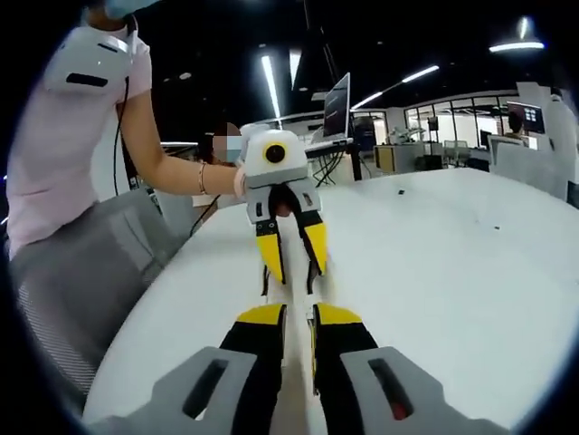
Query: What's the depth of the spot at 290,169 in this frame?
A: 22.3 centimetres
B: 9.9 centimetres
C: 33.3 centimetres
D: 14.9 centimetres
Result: A
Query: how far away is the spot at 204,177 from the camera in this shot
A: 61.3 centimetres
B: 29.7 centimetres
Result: B
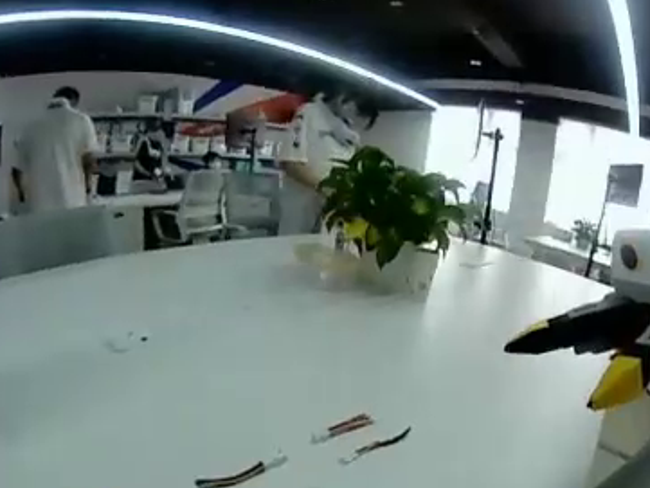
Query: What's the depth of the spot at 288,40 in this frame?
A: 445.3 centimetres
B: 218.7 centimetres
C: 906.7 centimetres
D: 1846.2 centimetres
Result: A
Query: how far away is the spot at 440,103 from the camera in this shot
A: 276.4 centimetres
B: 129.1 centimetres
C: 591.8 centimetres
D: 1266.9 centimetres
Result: C
